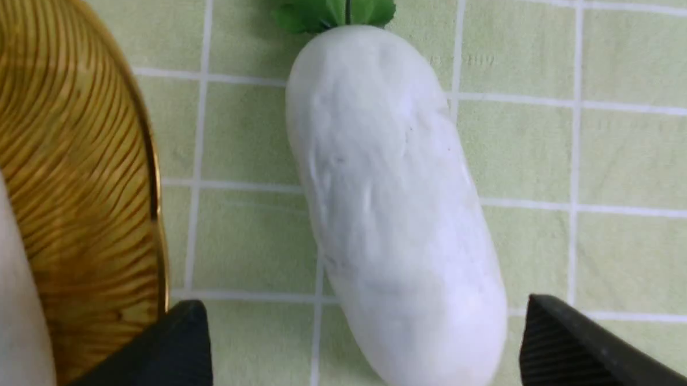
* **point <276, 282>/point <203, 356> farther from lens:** point <276, 282>
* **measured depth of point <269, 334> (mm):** 195
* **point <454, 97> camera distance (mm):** 207
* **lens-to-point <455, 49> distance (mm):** 208
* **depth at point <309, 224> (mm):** 200
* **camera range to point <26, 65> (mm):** 188
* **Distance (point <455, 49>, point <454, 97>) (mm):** 19
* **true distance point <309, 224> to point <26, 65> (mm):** 115
